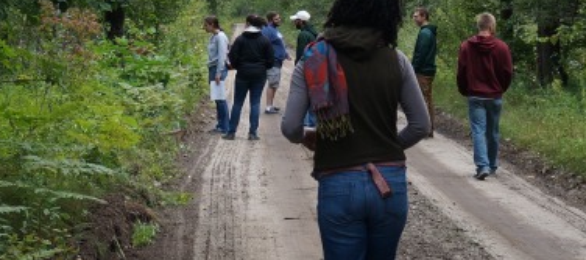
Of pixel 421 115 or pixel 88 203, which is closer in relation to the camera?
pixel 421 115

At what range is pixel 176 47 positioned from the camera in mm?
30719

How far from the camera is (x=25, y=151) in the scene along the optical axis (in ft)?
32.9

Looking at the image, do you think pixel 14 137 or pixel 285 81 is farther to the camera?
pixel 285 81

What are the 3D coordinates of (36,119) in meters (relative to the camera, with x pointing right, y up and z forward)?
(-2.34, 0.09, 10.80)

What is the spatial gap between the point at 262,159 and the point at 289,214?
4.53 metres

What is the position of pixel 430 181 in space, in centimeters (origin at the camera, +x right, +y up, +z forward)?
(176, -65, 1430)

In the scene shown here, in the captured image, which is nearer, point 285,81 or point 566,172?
point 566,172

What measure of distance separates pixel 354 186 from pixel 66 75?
915cm

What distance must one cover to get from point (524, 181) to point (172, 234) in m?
5.34

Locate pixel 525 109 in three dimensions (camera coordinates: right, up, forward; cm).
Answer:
(424, 38, 2026)

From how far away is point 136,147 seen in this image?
1451cm

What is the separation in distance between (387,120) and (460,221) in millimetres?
5951

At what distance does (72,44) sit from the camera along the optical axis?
1766 centimetres

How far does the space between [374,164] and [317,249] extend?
4600mm

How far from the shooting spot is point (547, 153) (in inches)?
635

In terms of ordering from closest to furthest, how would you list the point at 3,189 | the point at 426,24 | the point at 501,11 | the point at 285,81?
the point at 3,189, the point at 426,24, the point at 501,11, the point at 285,81

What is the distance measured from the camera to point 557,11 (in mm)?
19648

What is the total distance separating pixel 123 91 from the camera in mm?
17882

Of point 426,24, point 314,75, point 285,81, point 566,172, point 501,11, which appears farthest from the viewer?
point 285,81

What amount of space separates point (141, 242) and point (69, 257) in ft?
6.23

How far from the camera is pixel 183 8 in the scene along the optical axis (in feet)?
116

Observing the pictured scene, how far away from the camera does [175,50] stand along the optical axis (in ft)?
97.6
